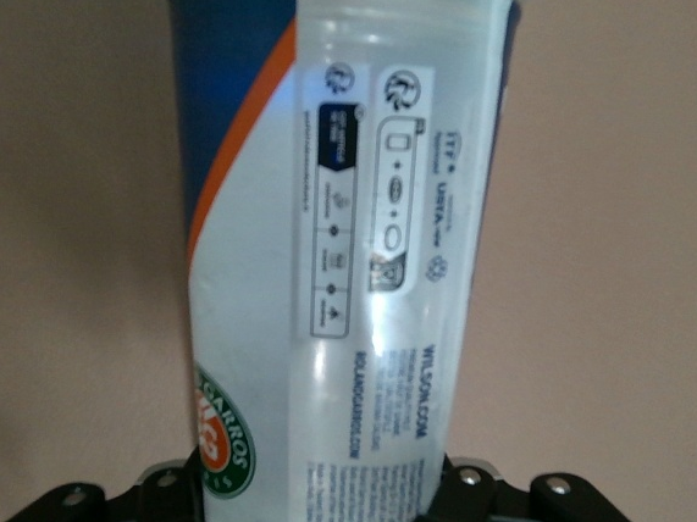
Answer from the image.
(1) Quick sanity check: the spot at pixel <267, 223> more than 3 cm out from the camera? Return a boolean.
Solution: true
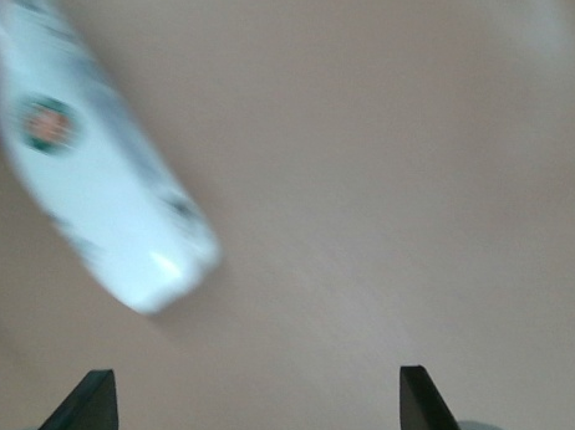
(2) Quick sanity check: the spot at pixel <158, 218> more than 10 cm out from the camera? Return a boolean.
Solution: true
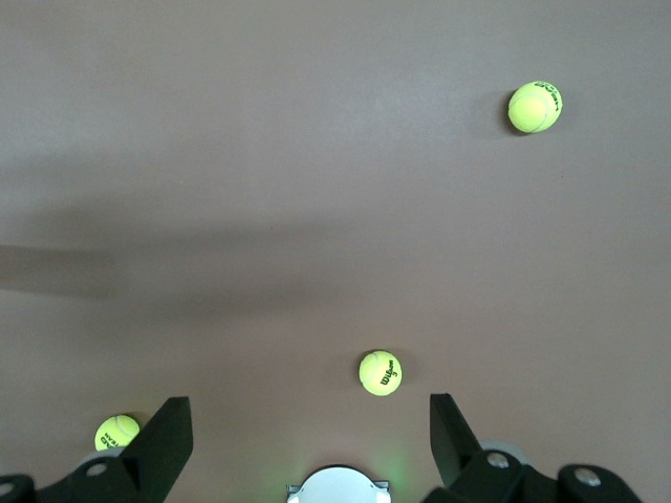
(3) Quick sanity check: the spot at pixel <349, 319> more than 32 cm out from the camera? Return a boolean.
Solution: true
